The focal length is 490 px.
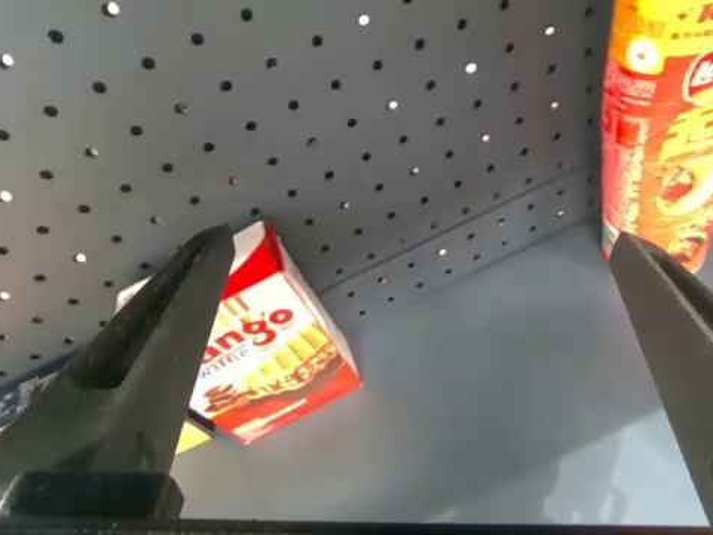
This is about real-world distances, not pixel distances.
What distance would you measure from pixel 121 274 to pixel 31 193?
66 mm

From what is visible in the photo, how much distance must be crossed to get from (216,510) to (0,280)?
0.200 m

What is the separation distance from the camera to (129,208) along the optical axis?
0.276 m

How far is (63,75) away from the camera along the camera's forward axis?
0.224 m

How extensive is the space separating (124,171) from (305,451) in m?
0.216

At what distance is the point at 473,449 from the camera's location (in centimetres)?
30.4

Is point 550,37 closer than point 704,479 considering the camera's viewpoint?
No

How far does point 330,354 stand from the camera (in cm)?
32.6

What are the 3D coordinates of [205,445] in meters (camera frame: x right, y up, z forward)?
(-0.115, -0.136, 0.376)

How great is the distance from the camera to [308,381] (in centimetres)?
33.7

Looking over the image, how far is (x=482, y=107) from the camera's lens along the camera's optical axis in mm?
290

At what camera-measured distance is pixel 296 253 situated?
32.7 cm

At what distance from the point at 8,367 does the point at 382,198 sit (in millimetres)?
268

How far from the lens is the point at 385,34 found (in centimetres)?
24.8

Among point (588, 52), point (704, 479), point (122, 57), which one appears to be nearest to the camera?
point (704, 479)

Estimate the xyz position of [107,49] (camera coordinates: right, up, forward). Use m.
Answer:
(-0.110, 0.097, 0.222)

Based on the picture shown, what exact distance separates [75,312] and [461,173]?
261 millimetres

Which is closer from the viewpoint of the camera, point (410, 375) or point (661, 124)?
point (661, 124)

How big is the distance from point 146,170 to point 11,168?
6.0 cm

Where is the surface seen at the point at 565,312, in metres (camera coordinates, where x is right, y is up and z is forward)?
(0.150, -0.033, 0.341)

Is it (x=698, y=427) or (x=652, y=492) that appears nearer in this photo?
(x=698, y=427)

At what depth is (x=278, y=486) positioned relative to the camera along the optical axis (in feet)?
1.097

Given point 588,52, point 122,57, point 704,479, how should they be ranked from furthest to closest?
point 588,52, point 122,57, point 704,479
